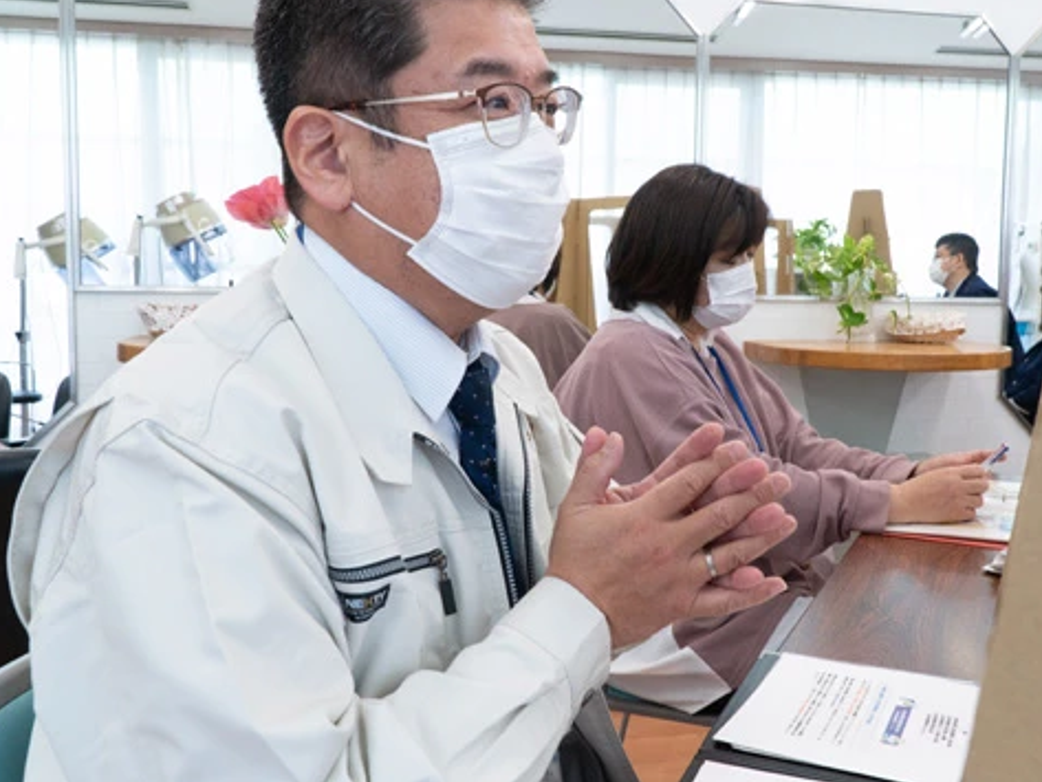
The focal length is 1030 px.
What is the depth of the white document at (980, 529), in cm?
166.4
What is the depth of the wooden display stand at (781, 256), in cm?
507.8
